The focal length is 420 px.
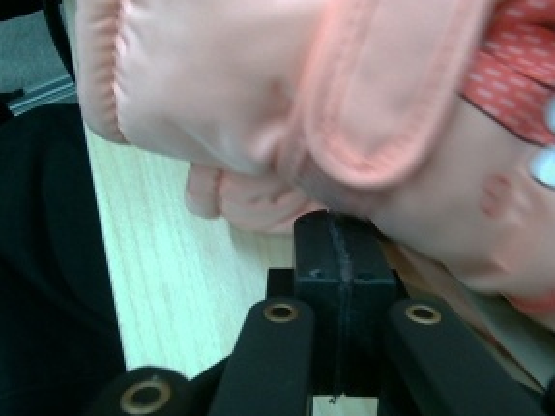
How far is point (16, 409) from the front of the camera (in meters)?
0.204

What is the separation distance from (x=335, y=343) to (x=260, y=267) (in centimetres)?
6.9

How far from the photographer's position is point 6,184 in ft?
0.852

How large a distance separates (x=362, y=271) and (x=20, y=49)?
1.150 m

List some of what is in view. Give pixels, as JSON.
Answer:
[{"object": "cuff", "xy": [393, 89]}]

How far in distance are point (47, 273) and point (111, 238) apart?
0.107m

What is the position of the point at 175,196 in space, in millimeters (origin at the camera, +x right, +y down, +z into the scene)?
(-39, -4, 161)

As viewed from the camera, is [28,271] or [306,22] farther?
[28,271]

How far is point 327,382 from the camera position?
0.077 metres

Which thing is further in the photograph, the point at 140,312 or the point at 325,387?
the point at 140,312

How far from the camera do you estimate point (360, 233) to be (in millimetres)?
89

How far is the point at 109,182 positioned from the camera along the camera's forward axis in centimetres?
17.0

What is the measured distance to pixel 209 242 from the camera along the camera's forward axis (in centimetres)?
15.0

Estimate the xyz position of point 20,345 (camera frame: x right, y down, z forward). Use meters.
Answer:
(-0.134, 0.071, 0.219)

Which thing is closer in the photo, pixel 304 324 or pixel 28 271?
pixel 304 324

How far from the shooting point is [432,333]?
0.204 feet

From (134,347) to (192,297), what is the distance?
0.025 meters

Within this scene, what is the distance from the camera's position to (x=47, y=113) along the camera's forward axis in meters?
0.279
